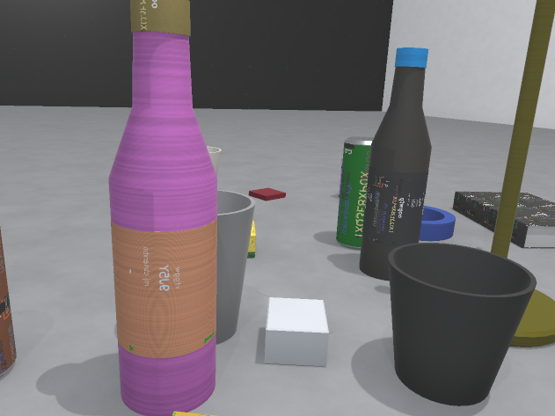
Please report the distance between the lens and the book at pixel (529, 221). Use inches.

Roughly 23.5 inches.

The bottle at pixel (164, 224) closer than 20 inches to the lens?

Yes.

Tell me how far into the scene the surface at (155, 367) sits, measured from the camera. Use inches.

Roughly 10.0 inches.

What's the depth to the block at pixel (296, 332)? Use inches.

Roughly 12.2 inches.

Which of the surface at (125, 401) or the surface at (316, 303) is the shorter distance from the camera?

The surface at (125, 401).

